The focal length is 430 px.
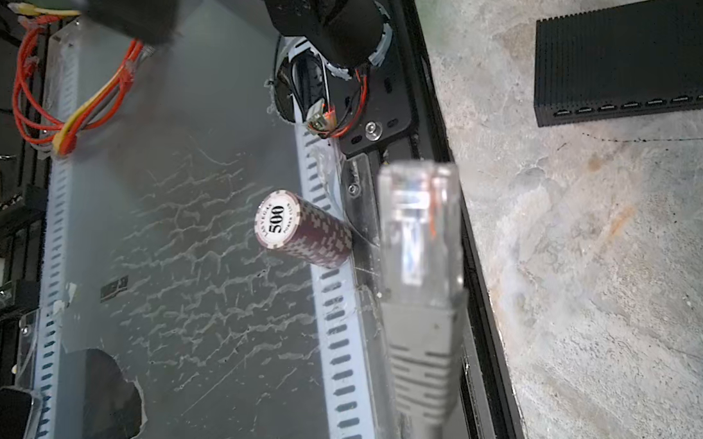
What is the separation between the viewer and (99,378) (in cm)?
48.7

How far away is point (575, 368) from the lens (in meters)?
0.252

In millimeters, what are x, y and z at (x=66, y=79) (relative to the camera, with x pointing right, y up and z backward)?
(-377, 177, -682)

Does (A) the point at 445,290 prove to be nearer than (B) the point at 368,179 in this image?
Yes

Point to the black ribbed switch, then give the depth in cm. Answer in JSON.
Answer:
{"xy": [655, 54], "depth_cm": 25.0}

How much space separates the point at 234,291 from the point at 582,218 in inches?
11.98

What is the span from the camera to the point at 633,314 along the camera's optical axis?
242 millimetres

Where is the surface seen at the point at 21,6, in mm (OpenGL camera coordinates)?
(-444, 273, -708)

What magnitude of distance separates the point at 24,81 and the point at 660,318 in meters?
0.773

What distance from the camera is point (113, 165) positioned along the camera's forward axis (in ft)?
1.877

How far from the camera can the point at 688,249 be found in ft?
0.768

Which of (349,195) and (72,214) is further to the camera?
(72,214)

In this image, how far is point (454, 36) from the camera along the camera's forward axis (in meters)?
0.367

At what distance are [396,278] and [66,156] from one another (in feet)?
2.196

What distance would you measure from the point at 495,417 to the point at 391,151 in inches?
8.28

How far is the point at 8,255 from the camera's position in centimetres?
64.7

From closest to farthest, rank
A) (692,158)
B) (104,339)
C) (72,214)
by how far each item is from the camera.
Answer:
(692,158), (104,339), (72,214)

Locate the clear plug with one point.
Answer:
(418, 234)

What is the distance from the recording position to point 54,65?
0.712m
